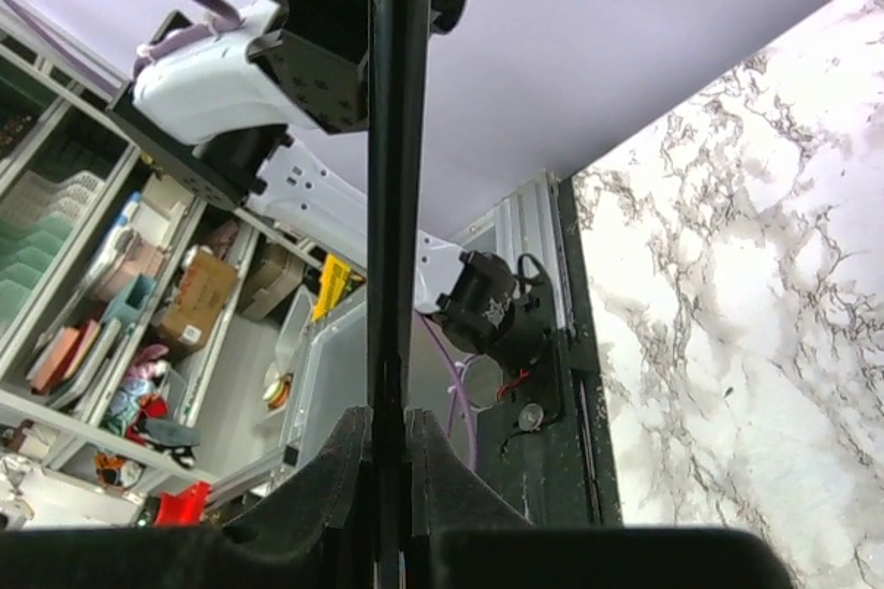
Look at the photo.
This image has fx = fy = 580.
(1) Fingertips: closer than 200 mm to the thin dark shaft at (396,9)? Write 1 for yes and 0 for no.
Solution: 1
